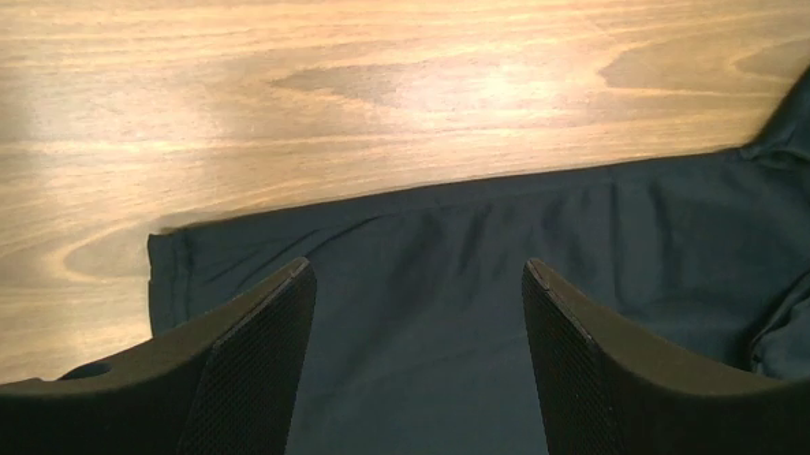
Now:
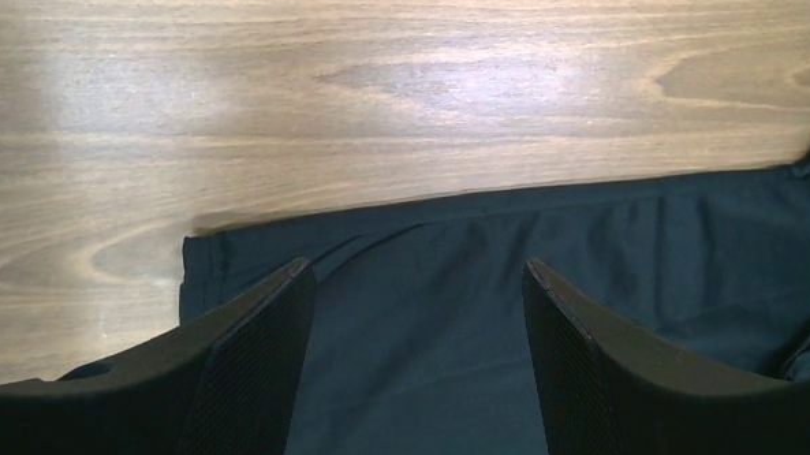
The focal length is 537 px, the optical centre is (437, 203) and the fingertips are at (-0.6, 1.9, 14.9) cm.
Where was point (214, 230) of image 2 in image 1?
[178, 229]
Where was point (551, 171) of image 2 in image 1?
[501, 162]
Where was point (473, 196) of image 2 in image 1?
[428, 188]
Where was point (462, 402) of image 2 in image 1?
[431, 390]
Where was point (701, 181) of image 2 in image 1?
[651, 166]
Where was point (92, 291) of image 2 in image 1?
[65, 290]
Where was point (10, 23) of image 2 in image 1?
out of view
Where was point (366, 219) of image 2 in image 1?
[326, 213]
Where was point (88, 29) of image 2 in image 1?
[53, 46]
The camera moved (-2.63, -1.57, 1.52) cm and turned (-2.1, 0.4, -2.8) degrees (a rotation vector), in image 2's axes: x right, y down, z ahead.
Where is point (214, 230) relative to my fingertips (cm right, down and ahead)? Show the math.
Same point in image 1: (178, 229)
Lens distortion: small
With the camera's turn undone = (178, 229) rotated by (2.1, -0.4, 2.8) degrees = (173, 197)
Parallax in x = 173 - 214 = -41 px
Pixels from centre = 173 - 437 = -264 px
Depth = (focal length * move right - pixels from centre * move ahead) / parallax = (537 * (-2.63) - (-264) * 1.52) / (-41) = (-1412.31 - (-401.28)) / (-41) = -1011.03 / (-41) = 24.7 cm
Right of the camera = (x - centre x) * depth / focal length = (214 - 437) * 24.7 / 537 = -10.3 cm
Down from the camera = (y - centre y) * depth / focal length = (230 - 203) * 24.7 / 537 = 1.2 cm
Offset = (right, down, depth) - fingertips = (-10.3, 1.2, 24.7) - (-0.6, 1.9, 14.9) = (-9.7, -0.7, 9.8) cm
Between the fingers? no
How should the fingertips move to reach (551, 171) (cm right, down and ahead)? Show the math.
Same point in image 1: (501, 162)
Lens distortion: small
With the camera's turn undone = (501, 162) rotated by (2.1, -0.4, 2.8) degrees = (500, 145)
Parallax in x = 500 - 551 = -51 px
Pixels from centre = 500 - 437 = 63 px
Depth = (focal length * move right - pixels from centre * move ahead) / parallax = (537 * (-2.63) - 63 * 1.52) / (-51) = (-1412.31 - 95.76) / (-51) = -1508.07 / (-51) = 29.6 cm
Right of the camera = (x - centre x) * depth / focal length = (551 - 437) * 29.6 / 537 = 6.3 cm
Down from the camera = (y - centre y) * depth / focal length = (171 - 203) * 29.6 / 537 = -1.8 cm
Offset = (right, down, depth) - fingertips = (6.3, -1.8, 29.6) - (-0.6, 1.9, 14.9) = (6.9, -3.7, 14.7) cm
Between the fingers? no
